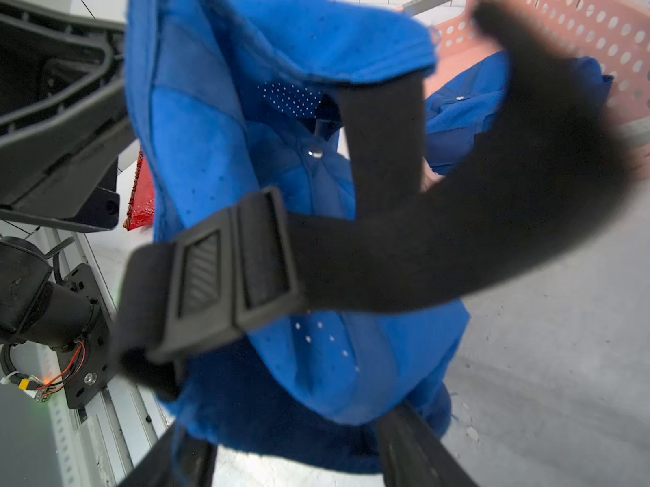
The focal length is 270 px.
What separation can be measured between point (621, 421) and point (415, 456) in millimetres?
221

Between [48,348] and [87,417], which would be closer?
[87,417]

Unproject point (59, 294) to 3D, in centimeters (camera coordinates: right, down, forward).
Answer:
(-31.1, 5.6, 28.8)

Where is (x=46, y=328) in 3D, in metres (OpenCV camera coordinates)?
(-0.315, 0.091, 0.277)

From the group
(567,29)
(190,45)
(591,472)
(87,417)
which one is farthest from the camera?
(567,29)

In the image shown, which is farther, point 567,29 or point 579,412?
point 567,29

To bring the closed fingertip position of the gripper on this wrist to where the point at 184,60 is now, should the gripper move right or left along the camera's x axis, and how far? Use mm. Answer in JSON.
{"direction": "left", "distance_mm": 20}

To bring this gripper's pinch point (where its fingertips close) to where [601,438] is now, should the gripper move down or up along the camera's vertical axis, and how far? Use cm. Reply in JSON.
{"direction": "down", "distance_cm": 6.6}

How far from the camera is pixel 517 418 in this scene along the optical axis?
0.207 metres

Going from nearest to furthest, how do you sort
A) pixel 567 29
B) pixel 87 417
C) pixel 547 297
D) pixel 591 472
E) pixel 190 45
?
pixel 190 45, pixel 591 472, pixel 547 297, pixel 87 417, pixel 567 29

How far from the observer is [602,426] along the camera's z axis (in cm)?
19.7

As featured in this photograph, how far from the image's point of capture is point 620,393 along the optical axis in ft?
0.668

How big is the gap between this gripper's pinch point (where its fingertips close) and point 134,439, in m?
0.270

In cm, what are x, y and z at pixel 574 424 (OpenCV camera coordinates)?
(16.5, 11.3, 20.0)

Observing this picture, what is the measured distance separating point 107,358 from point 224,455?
31.3cm

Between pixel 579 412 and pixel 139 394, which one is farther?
pixel 139 394

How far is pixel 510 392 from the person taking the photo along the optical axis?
0.215m

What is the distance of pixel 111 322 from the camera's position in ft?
1.050

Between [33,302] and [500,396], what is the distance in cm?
44.3

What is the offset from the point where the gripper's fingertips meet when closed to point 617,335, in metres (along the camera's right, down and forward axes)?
(0.219, 0.011, 0.125)

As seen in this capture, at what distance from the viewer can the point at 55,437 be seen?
264 mm

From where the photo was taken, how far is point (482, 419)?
0.210 m

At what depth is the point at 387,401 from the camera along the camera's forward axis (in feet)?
0.226

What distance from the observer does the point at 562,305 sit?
23.6cm

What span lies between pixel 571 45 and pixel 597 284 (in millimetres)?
242

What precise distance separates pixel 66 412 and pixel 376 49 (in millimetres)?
427

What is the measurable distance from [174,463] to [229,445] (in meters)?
0.013
